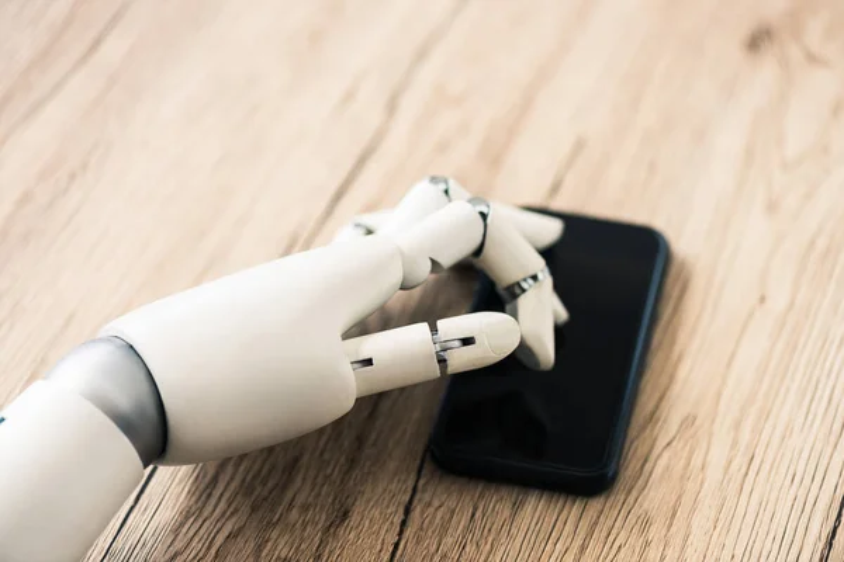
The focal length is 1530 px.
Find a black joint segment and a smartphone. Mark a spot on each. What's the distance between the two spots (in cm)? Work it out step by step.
Black joint segment: at (484, 217), depth: about 65.2 cm
Smartphone: at (581, 375), depth: about 68.1 cm
Offset in the image plane: about 8.3 cm
Depth offset = 68.1 - 65.2 = 2.9 cm
Straight-line distance = sqrt(offset in the image plane^2 + depth offset^2) = sqrt(8.3^2 + 2.9^2) = 8.8 cm
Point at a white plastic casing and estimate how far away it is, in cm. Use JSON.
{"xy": [260, 349], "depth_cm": 58.6}
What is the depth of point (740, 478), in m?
0.66
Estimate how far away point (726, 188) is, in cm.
76.5
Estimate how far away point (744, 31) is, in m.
0.84
